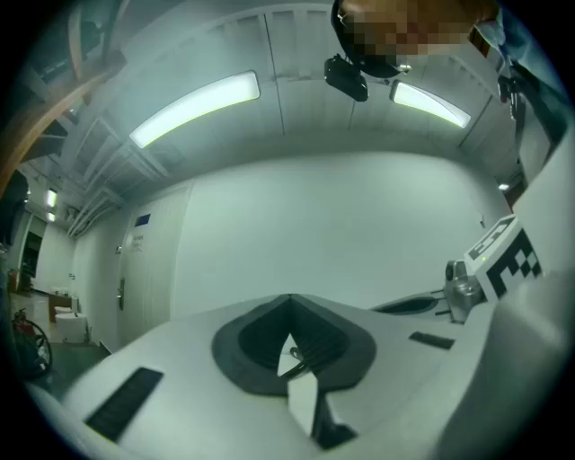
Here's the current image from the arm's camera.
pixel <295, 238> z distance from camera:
0.773 metres
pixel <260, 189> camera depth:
0.933 metres
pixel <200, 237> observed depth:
0.811 metres
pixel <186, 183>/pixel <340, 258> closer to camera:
pixel <340, 258>
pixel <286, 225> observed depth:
0.810 metres
